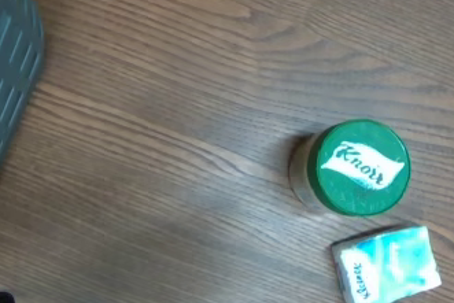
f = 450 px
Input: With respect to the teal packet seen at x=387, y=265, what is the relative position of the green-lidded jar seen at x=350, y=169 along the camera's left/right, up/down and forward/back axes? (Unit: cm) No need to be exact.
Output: Left by 4 centimetres / up by 8 centimetres / back by 6 centimetres.
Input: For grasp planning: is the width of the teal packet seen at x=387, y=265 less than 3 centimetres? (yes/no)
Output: No.
